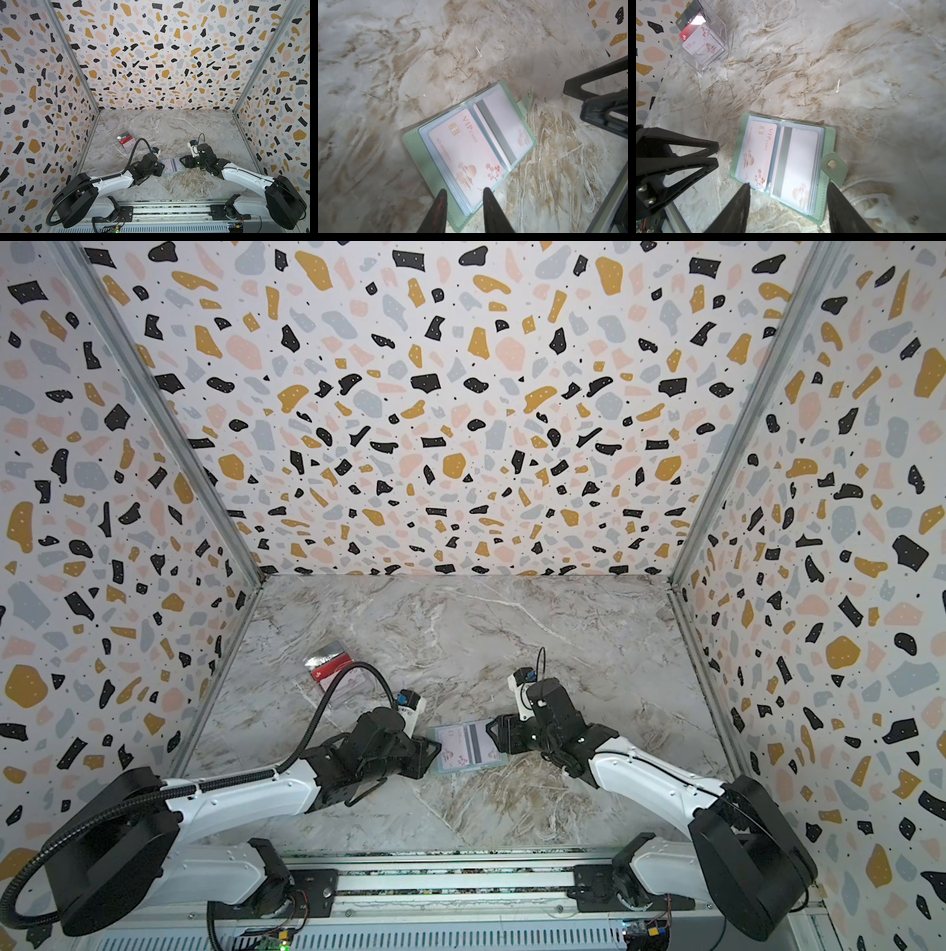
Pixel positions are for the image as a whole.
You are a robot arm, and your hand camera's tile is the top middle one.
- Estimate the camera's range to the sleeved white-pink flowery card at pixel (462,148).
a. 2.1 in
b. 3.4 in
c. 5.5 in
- c.
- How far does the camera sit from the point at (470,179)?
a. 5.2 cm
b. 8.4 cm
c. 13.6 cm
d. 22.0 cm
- c.
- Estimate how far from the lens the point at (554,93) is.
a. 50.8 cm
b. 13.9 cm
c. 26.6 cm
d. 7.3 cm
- c.
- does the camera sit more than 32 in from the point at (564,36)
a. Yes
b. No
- b.
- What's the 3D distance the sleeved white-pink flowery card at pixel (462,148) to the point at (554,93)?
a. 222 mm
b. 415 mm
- a.
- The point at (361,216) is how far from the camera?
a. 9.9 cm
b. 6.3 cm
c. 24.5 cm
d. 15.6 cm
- a.
